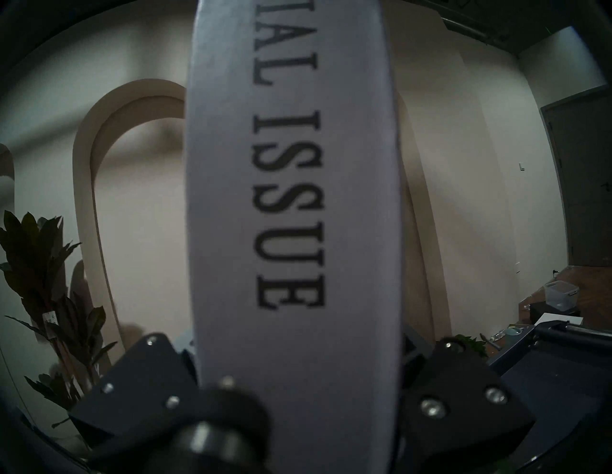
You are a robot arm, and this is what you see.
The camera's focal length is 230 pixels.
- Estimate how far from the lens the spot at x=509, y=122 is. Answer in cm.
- 215.2 cm
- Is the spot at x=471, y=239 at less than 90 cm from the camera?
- nope
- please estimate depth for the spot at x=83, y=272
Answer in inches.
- 40.2 in
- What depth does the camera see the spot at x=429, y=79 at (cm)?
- 160.0 cm
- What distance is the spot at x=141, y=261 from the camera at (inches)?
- 50.1 in
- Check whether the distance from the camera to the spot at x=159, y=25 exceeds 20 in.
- yep
